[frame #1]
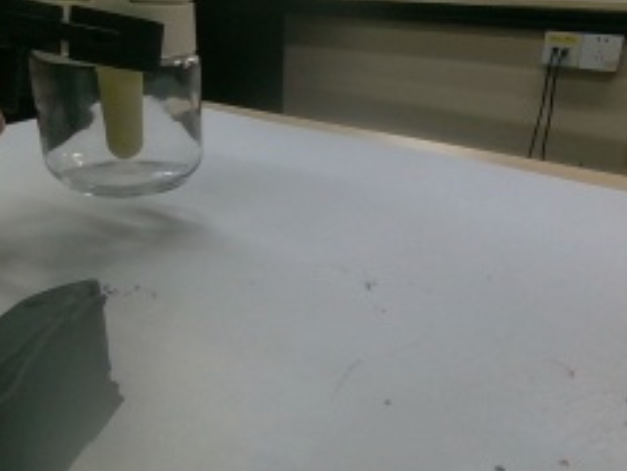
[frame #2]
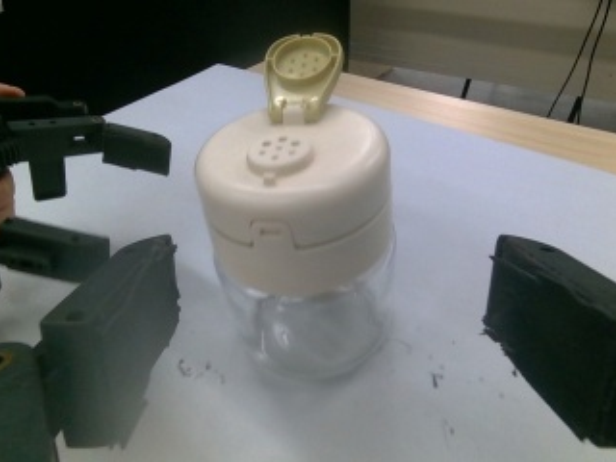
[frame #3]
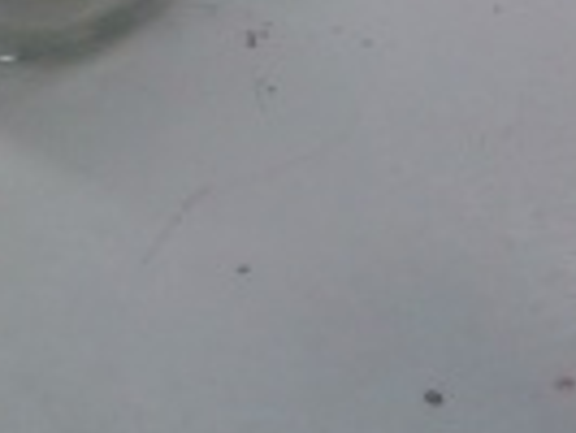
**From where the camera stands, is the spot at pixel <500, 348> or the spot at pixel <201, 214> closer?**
the spot at pixel <500, 348>

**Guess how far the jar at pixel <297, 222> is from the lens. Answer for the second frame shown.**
14.7 cm

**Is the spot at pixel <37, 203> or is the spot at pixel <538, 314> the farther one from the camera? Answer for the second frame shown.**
the spot at pixel <37, 203>

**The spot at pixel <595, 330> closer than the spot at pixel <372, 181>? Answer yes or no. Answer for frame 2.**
yes

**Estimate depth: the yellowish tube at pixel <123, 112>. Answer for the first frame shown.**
29.3 cm

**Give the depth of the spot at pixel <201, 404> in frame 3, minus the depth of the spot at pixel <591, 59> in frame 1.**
-117.3 cm

